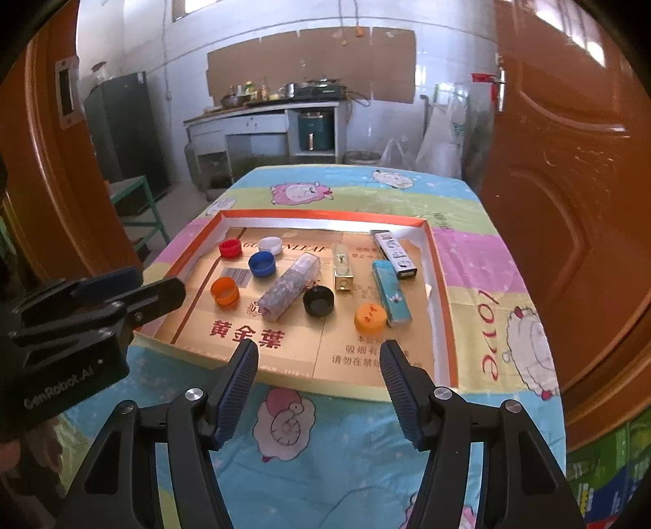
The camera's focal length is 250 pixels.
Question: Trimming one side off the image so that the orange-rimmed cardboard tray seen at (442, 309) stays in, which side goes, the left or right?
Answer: left

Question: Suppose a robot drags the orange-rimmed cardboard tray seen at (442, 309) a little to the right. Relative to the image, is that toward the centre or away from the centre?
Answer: away from the centre

